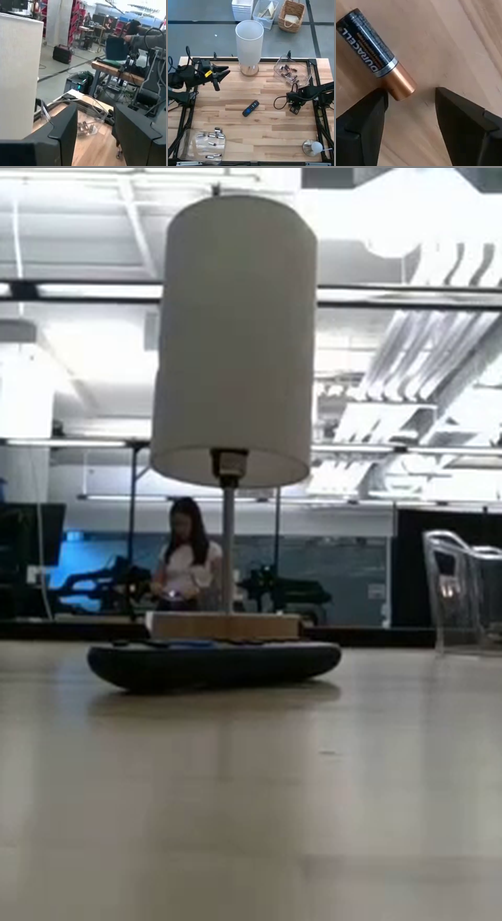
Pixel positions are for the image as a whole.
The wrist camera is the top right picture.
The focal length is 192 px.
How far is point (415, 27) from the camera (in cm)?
9.9
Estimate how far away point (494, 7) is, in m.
0.098
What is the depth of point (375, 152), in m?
0.080
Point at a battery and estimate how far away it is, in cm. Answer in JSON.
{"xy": [374, 58], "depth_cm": 8.9}
